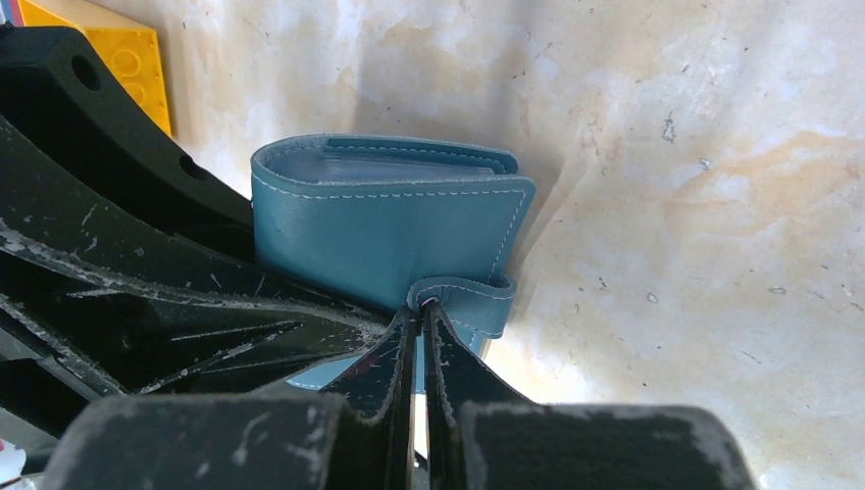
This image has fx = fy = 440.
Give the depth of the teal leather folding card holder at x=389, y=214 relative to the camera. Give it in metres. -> 0.118 metres.
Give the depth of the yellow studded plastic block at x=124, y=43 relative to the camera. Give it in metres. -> 0.218 metres.
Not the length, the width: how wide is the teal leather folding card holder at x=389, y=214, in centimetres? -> 5.2 centimetres.
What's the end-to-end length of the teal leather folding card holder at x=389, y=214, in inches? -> 3.0 inches.
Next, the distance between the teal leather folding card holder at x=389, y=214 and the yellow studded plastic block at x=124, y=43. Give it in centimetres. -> 19.7 centimetres.
